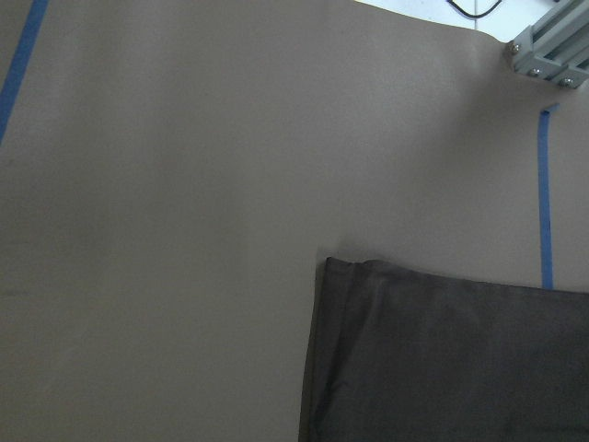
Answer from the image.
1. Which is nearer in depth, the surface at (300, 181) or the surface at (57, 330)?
the surface at (57, 330)
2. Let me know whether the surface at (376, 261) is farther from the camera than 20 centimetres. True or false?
true
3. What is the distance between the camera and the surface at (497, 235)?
32.8 centimetres
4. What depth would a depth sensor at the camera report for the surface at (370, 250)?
30.3 centimetres
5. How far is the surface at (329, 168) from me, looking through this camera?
31.1 centimetres
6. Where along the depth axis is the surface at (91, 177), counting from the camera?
27.2 centimetres
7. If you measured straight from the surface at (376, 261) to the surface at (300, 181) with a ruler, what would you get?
7.8 centimetres
